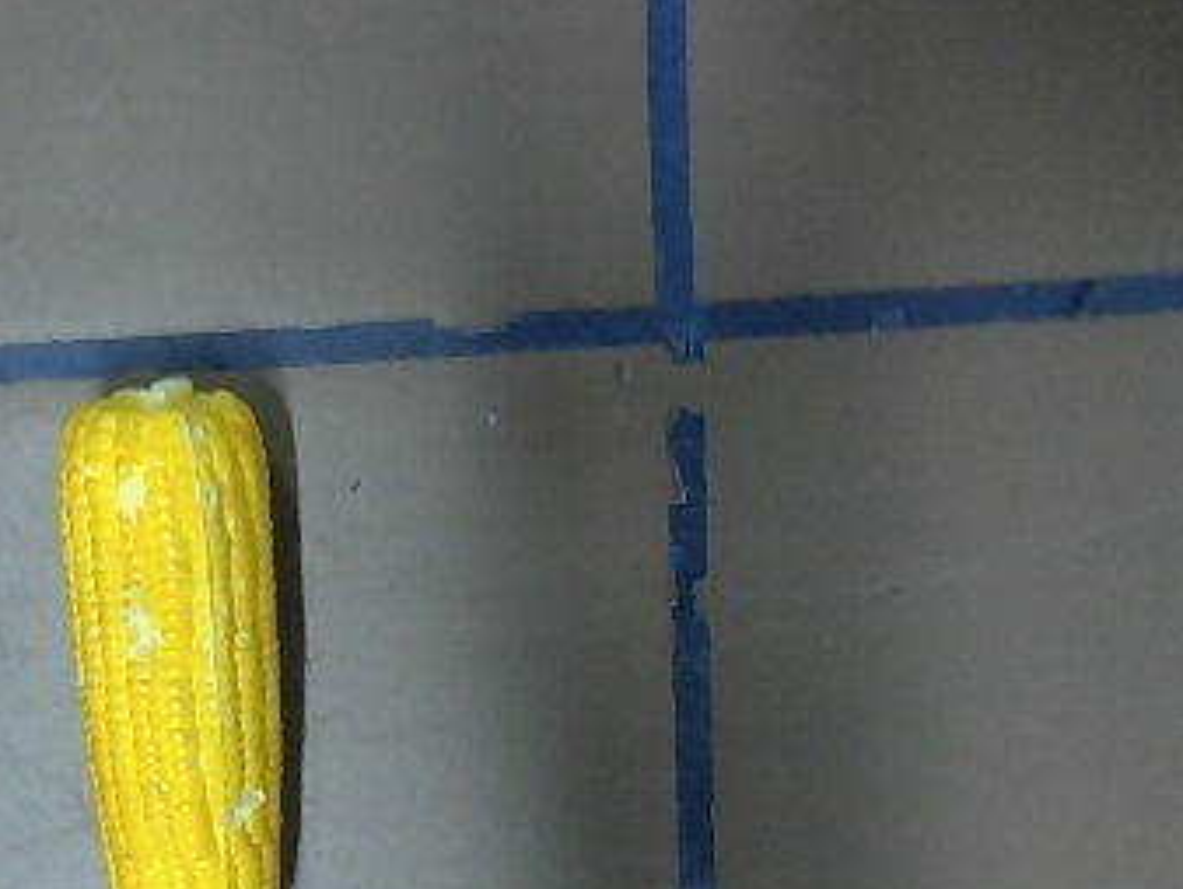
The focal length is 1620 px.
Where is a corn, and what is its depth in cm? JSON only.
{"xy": [169, 544], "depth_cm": 37.7}
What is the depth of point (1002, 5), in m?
0.40
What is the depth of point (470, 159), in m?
0.40
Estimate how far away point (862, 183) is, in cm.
40.5
